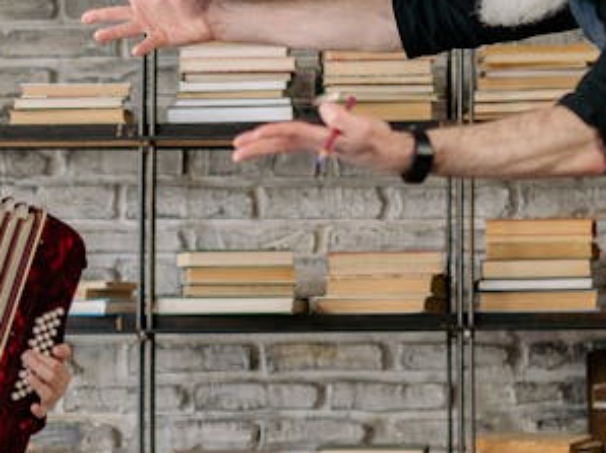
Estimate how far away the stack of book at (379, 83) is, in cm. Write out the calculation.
Edge pixels: (320, 85), (435, 91)
Physical size ≈ 25.2 cm
Size in pixels = √((435 − 320)² + (91 − 85)²) = 115 px
Focal length ≈ 1950 px
Distance from the camera = focal length × physical size ÷ size in pixels = 1950 × 25.2 ÷ 115 = 427.3 cm
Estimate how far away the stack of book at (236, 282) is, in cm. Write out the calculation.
Edge pixels: (160, 298), (297, 297)
Physical size ≈ 29.1 cm
Size in pixels = √((297 − 160)² + (298 − 297)²) = 137 px
Distance from the camera = focal length × physical size ÷ size in pixels = 1950 × 29.1 ÷ 137 = 414.2 cm
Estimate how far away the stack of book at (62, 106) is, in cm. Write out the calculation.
Edge pixels: (9, 106), (130, 103)
Physical size ≈ 26.2 cm
Size in pixels = √((130 − 9)² + (106 − 103)²) = 121 px
Distance from the camera = focal length × physical size ÷ size in pixels = 1950 × 26.2 ÷ 121 = 422.2 cm
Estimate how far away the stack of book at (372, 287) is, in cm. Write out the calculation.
Edge pixels: (324, 283), (444, 283)
Physical size ≈ 25.9 cm
Size in pixels = 444 − 324 = 120 px
Distance from the camera = focal length × physical size ÷ size in pixels = 1950 × 25.9 ÷ 120 = 420.9 cm
